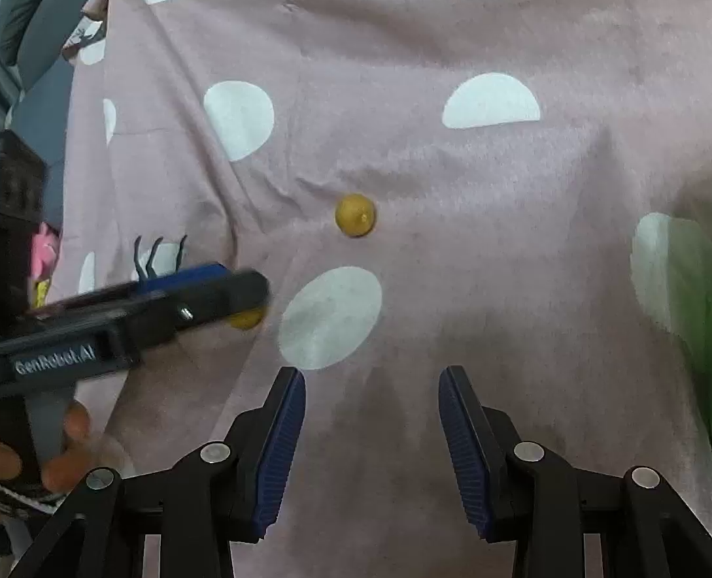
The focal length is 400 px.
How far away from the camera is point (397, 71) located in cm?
26.7

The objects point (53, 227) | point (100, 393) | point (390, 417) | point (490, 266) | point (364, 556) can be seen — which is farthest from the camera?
point (53, 227)

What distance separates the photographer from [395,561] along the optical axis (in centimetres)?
12.7

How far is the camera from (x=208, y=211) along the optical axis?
297mm

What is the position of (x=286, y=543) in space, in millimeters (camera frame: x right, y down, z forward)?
(-32, 112, 150)

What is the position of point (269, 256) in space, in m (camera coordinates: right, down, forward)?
(-0.065, -0.024, 0.296)

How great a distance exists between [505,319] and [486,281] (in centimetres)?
2.6

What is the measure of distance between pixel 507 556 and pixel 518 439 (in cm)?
6.5

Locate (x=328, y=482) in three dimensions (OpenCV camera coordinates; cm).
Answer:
(-1.3, 8.7, 16.5)

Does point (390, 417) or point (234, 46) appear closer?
point (390, 417)

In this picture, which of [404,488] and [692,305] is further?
[404,488]

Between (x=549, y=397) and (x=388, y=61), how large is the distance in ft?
0.828

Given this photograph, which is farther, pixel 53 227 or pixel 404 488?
pixel 53 227

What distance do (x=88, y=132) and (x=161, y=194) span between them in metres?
0.207

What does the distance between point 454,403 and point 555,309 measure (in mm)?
90

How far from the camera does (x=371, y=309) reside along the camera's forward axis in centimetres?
22.0

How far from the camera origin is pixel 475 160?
218 millimetres

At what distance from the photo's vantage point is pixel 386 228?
25.4 cm

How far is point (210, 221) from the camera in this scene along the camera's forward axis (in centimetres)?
29.4

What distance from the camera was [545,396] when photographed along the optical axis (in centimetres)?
14.3

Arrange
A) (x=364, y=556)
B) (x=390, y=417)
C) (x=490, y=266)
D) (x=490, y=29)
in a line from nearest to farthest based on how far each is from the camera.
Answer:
1. (x=364, y=556)
2. (x=390, y=417)
3. (x=490, y=266)
4. (x=490, y=29)

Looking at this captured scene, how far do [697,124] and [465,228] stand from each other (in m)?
0.184

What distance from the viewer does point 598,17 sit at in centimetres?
18.8
